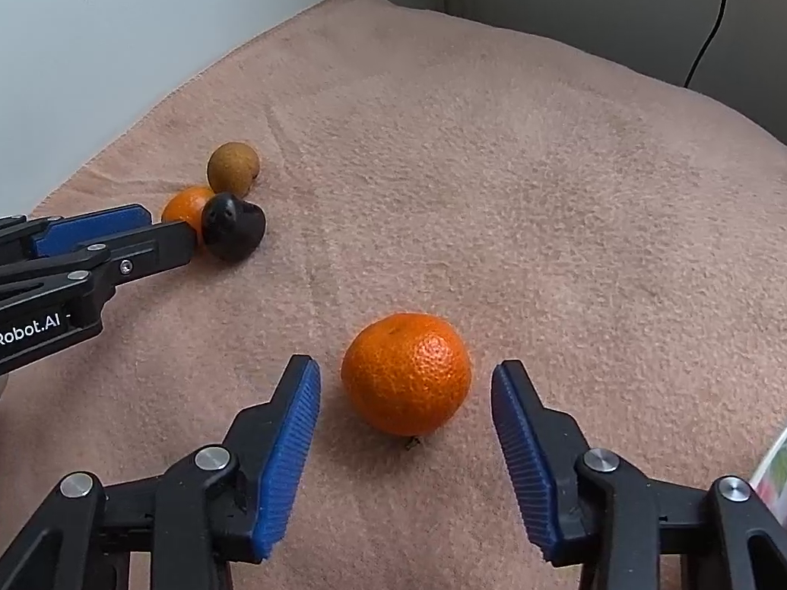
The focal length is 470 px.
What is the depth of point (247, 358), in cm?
15.8
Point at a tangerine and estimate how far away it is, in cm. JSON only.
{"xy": [407, 373], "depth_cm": 12.1}
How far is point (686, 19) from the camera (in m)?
0.284
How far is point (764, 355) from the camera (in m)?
0.129
